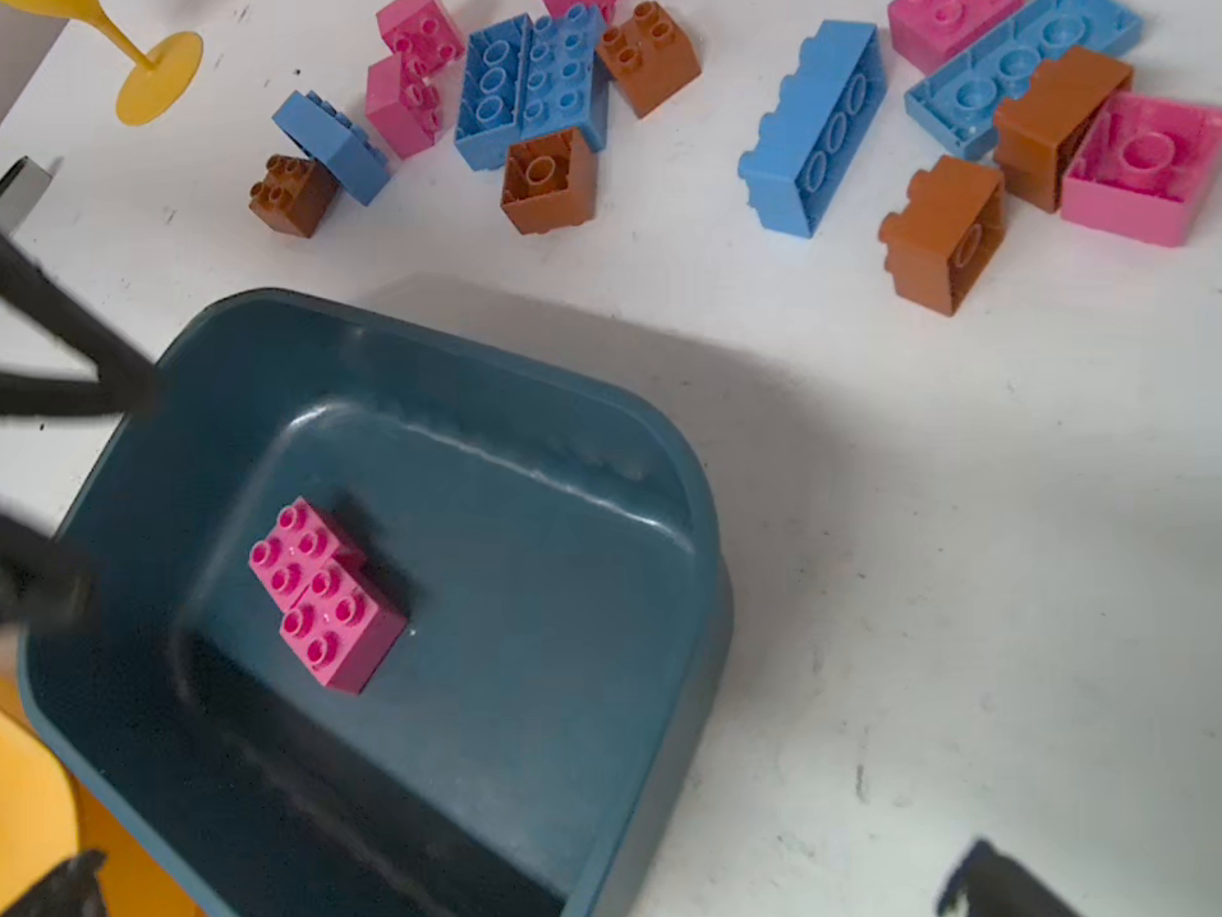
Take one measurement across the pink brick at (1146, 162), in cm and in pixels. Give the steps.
Actual size ≈ 3.9 cm
Opposite edges: (1127, 235), (1164, 100)
Size in pixels = √((1164 − 1127)² + (235 − 100)²) = 140 px
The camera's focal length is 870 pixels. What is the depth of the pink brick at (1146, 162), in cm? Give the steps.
Distance = focal length × actual size ÷ size in pixels = 870 × 3.9 ÷ 140 = 24.2 cm
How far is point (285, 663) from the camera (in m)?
0.331
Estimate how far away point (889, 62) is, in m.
0.325
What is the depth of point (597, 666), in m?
0.275
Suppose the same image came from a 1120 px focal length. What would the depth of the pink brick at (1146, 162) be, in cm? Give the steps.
Distance = focal length × actual size ÷ size in pixels = 1120 × 3.9 ÷ 140 = 31.2 cm
